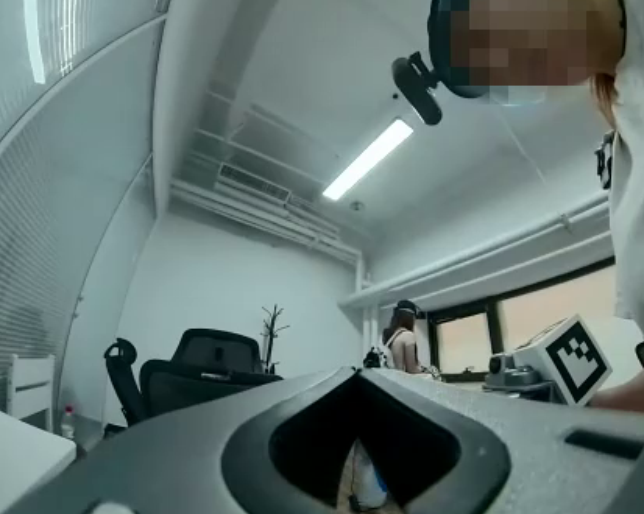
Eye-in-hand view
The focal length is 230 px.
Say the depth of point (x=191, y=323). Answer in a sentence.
From where the picture was taken, point (x=191, y=323) is about 2.47 m away.
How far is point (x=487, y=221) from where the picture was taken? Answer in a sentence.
Seen from the camera, point (x=487, y=221) lies at a depth of 2.23 m.
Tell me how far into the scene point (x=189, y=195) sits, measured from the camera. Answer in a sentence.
Along the camera's viewing axis, point (x=189, y=195) is 2.71 m out.
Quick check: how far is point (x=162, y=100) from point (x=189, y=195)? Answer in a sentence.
The vector from point (x=162, y=100) to point (x=189, y=195) has a length of 1.49 m.
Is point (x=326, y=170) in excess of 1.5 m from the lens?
yes
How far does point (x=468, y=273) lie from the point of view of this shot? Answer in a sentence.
Point (x=468, y=273) appears at a camera distance of 2.14 m.
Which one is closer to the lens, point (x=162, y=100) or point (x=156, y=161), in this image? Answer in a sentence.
Out of point (x=162, y=100) and point (x=156, y=161), closest to the camera is point (x=162, y=100).
